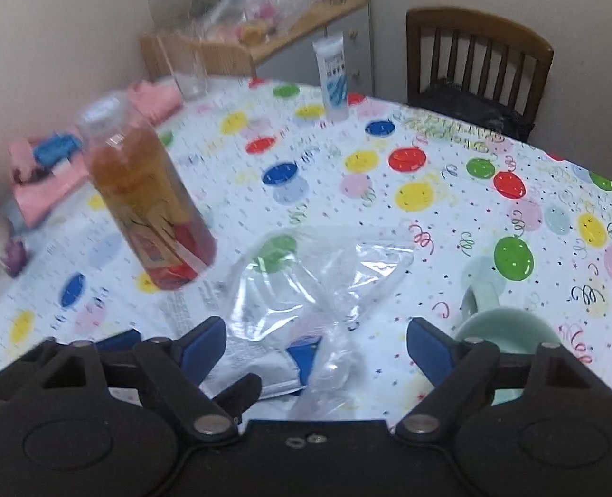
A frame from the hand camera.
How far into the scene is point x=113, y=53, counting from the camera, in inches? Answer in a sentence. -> Point x=113, y=53 is at a depth of 25.5 in.
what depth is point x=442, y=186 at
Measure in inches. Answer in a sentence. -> The camera is separated from point x=442, y=186 by 14.4 in.
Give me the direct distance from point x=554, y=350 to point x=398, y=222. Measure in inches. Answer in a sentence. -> The real-world distance between point x=554, y=350 and point x=398, y=222 is approximately 10.7 in.
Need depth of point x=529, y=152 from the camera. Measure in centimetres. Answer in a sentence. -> In camera coordinates, point x=529, y=152 has a depth of 38.5 cm.
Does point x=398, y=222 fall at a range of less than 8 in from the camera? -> no
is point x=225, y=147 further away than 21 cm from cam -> yes
